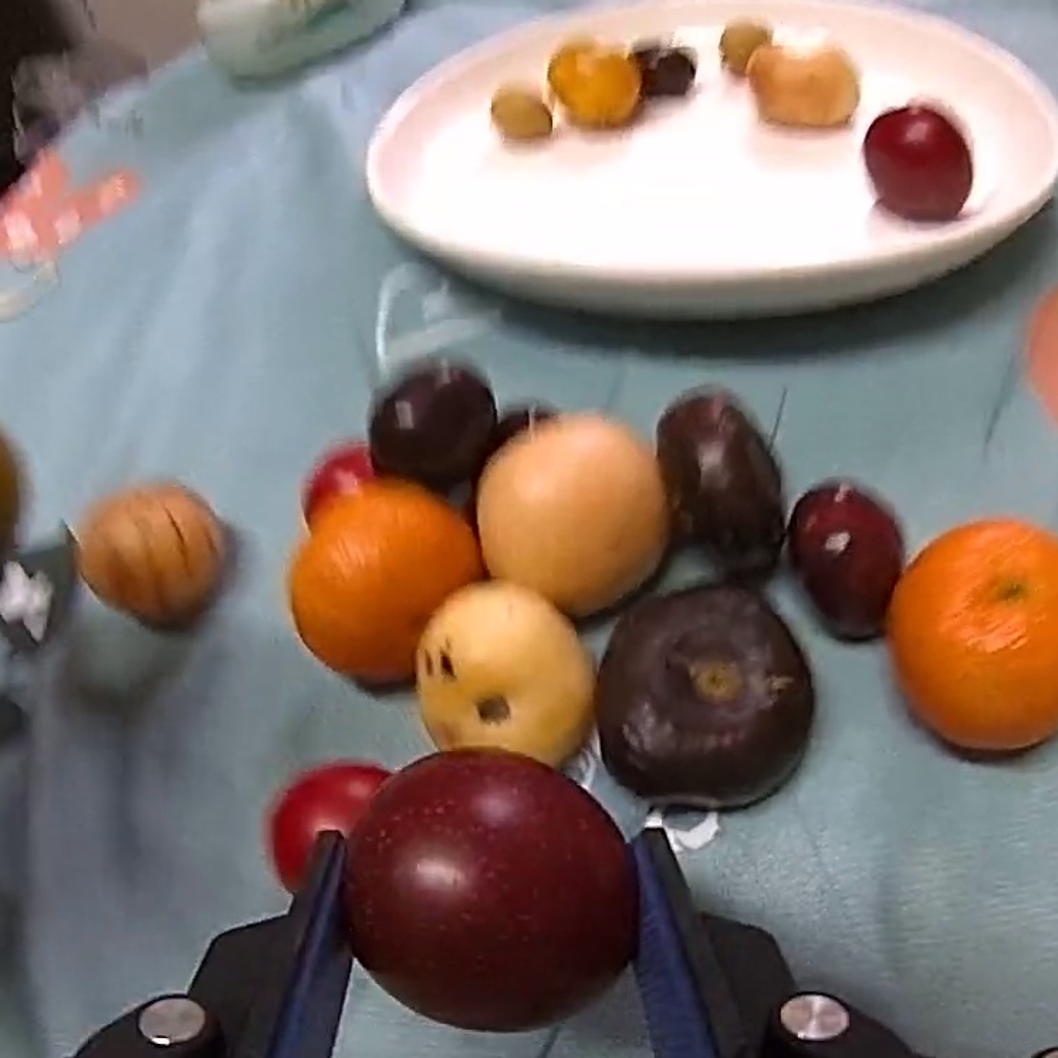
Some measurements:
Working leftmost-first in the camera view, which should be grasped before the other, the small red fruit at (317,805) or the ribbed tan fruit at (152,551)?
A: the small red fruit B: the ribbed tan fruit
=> B: the ribbed tan fruit
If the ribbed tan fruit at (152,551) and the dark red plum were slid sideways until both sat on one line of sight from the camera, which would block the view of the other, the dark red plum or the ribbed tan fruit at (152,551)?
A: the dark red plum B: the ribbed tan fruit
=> A: the dark red plum
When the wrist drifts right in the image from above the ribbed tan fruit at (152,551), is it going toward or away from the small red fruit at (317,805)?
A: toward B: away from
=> A: toward
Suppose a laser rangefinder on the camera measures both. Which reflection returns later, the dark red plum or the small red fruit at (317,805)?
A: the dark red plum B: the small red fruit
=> B: the small red fruit
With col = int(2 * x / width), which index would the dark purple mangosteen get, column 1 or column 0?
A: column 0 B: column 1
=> B: column 1
